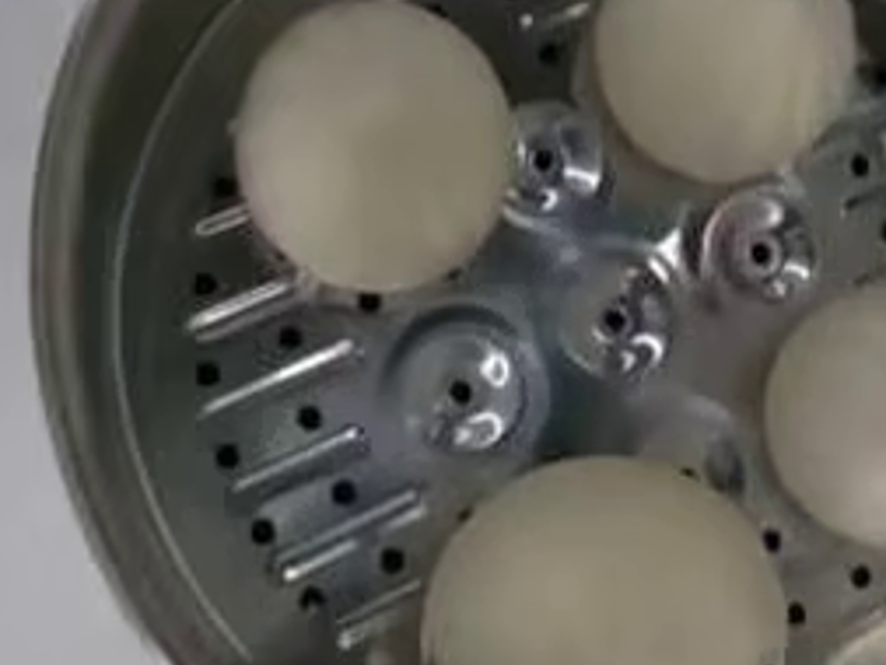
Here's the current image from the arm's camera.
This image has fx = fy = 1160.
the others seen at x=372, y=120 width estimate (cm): 7.1
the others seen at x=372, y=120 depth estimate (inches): 11.4
